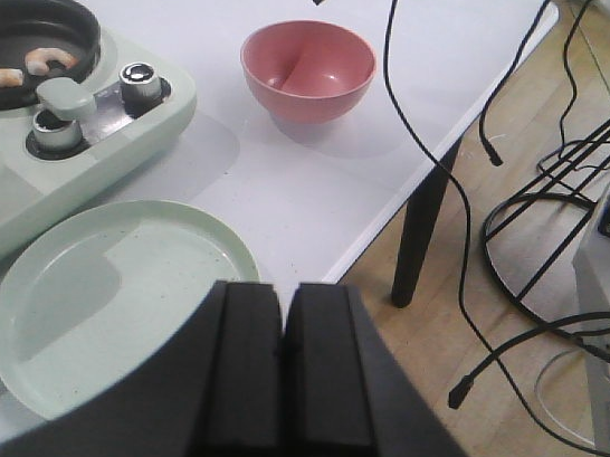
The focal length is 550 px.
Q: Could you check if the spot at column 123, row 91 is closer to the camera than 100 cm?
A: Yes
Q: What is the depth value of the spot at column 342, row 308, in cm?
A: I'd say 10.5 cm.
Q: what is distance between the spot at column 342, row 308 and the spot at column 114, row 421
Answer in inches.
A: Close to 1.9 in.
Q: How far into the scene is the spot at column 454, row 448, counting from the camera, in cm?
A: I'd estimate 7.2 cm.
